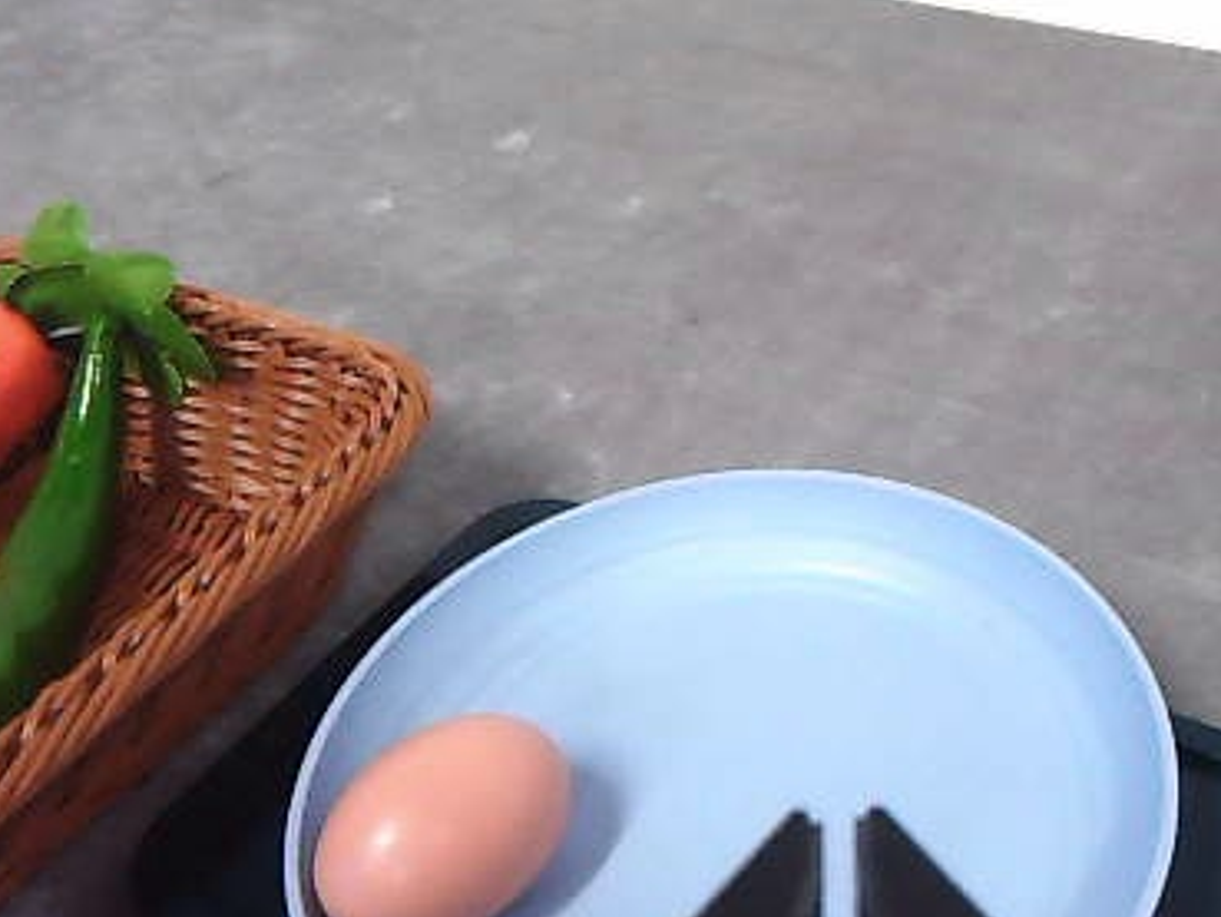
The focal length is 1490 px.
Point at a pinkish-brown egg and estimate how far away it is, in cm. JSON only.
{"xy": [441, 825], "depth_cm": 31.1}
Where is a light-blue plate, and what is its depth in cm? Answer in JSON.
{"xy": [871, 670], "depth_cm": 38.6}
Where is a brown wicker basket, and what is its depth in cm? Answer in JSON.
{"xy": [243, 534], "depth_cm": 35.6}
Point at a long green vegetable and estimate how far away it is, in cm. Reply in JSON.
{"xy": [8, 584], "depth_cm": 38.5}
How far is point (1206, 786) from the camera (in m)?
0.365
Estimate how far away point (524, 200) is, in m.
0.601
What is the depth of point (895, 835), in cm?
11.9
